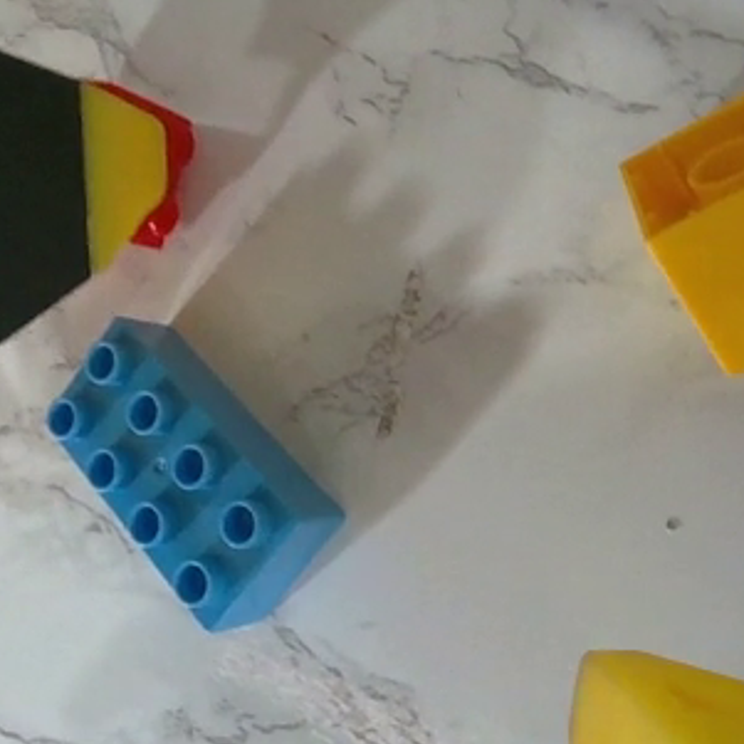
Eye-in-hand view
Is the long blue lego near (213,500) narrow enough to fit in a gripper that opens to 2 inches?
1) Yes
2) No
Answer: 1)
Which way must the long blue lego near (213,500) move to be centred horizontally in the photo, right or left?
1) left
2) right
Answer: 2)
